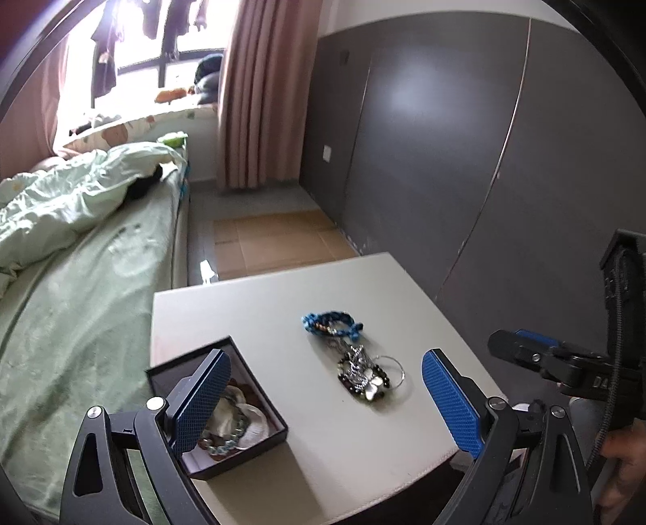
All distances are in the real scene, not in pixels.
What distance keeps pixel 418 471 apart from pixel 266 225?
1.325 m

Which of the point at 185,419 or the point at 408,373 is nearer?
the point at 185,419

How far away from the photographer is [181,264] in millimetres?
738

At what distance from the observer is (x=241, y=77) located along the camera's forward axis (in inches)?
40.84

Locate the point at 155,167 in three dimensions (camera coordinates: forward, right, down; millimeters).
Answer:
(596, -541, -362)

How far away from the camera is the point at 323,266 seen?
0.436m

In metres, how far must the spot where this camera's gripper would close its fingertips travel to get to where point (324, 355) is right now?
0.187

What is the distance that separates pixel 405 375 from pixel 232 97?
1618 mm

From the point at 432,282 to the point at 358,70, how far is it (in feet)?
3.455

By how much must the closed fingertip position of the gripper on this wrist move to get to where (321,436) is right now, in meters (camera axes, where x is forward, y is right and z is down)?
(0.098, -0.003, 0.131)

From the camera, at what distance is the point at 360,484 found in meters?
0.188

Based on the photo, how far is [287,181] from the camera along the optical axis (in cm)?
183.4

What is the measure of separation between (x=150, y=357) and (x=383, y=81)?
1176 millimetres

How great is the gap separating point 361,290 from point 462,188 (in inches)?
20.26

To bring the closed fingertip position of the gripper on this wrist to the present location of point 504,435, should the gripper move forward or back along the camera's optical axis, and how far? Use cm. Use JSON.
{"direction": "back", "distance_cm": 8.1}

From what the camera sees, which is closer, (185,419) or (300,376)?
(185,419)

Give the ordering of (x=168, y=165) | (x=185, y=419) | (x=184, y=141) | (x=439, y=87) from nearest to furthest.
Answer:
(x=185, y=419) → (x=439, y=87) → (x=168, y=165) → (x=184, y=141)

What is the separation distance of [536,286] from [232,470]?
2.366 feet

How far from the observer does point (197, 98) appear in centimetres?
122.1

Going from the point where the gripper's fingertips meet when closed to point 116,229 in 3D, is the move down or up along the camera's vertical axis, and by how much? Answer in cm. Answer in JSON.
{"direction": "up", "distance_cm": 16.2}

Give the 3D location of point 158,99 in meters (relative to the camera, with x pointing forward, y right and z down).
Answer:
(1.319, -1.410, -1.536)

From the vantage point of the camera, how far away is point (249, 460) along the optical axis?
7.62 inches

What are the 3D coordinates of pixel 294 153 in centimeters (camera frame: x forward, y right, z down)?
(158.5, -21.3, -89.8)

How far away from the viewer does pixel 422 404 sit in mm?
266

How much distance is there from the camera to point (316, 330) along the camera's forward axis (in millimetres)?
311

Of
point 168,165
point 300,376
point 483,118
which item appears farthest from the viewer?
point 168,165

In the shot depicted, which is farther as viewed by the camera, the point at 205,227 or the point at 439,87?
the point at 205,227
